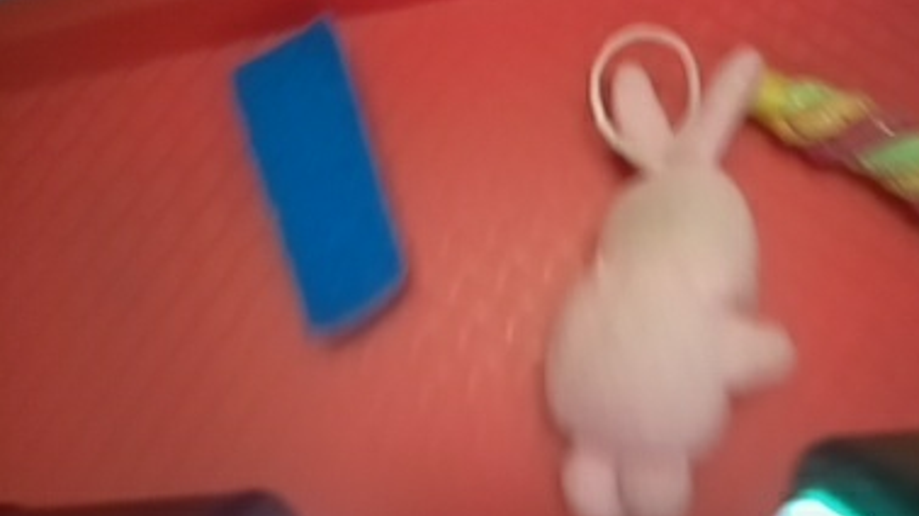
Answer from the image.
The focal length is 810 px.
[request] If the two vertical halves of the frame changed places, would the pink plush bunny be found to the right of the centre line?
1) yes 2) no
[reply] 2
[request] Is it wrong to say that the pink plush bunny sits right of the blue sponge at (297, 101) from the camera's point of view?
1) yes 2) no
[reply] 2
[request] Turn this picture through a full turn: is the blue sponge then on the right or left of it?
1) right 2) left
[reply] 2
